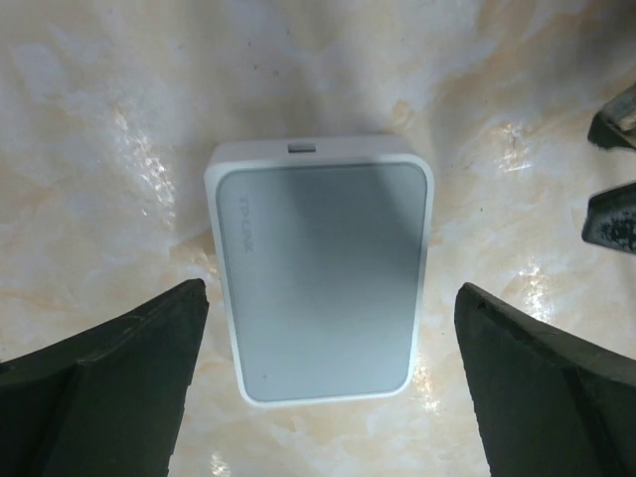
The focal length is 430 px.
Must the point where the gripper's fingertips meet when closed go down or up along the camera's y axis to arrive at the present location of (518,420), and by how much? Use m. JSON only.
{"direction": "down", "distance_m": 0.023}

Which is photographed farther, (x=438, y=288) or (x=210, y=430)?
(x=210, y=430)

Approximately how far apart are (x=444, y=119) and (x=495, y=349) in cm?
7.7

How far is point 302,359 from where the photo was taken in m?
0.16

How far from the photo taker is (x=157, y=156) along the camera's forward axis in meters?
0.14

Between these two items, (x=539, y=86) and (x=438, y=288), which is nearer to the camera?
(x=539, y=86)

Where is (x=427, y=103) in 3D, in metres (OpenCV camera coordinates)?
(0.037, -0.045, 0.142)

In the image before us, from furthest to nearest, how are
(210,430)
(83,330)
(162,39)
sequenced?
1. (210,430)
2. (83,330)
3. (162,39)

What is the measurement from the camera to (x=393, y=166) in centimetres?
12.8

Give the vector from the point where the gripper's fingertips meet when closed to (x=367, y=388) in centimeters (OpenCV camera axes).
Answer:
(1.7, 4.1, 2.2)

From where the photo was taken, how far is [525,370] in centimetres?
9.4

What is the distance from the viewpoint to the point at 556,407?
8.1 cm

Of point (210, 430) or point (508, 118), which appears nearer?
point (508, 118)

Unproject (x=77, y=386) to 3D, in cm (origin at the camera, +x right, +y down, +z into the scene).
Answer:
(-4.2, 2.6, 7.5)

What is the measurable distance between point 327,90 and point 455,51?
4.2 centimetres

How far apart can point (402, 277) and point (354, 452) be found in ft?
0.43

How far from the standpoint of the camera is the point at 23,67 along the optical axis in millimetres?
128

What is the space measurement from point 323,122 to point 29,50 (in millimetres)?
89

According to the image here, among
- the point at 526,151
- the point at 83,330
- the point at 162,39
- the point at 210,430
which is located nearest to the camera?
the point at 162,39

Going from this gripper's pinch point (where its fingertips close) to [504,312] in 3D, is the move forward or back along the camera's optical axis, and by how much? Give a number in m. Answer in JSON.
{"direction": "back", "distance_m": 0.038}

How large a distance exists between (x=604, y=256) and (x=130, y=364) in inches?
7.28

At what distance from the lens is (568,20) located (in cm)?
13.3

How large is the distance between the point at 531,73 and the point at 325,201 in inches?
3.20

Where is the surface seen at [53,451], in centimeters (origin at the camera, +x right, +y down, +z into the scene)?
(-4.3, 3.4, 6.9)

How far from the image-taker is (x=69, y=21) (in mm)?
123

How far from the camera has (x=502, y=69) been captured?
13.8 centimetres

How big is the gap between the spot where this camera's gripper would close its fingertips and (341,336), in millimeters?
19
